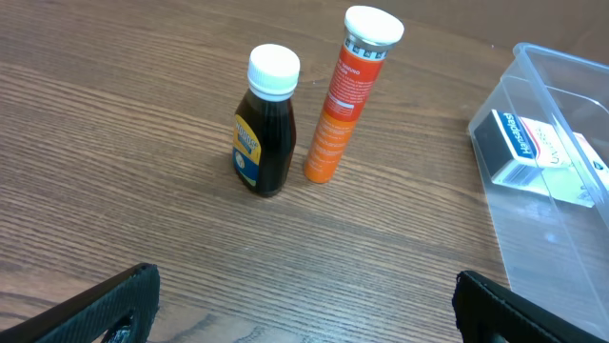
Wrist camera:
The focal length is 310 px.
Prompt: Imagine sliding the dark bottle at column 265, row 128 to where the white cap at column 273, row 70 is: how far left/right, up/down and forward/back does it go, by the camera's axes? Answer in cm. Use signs: + is right and down and forward.
Response: (+0.8, -2.8, -2.6)

Prompt: In the frame, which way do you look from the container at column 546, row 195 to find the white cap at column 273, row 70: down or up?
Response: up

Prompt: What horizontal direction, left or right, takes the white cap at column 273, row 70 to the container at column 546, row 195 in this picture?
Response: right

